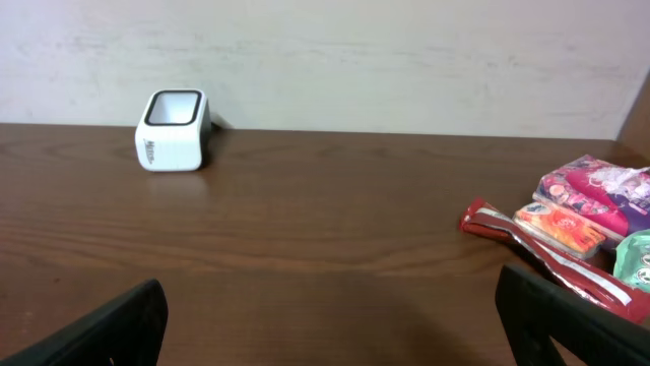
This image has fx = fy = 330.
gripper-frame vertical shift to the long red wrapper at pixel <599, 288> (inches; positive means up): -5.1
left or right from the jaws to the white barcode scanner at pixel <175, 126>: left
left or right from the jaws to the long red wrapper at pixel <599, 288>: right
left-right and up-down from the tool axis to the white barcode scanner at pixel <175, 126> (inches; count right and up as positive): [-8.1, -1.9]
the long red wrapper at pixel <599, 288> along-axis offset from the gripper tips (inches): 5.9
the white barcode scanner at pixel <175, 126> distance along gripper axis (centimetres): 37.1
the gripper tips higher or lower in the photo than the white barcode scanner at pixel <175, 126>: lower
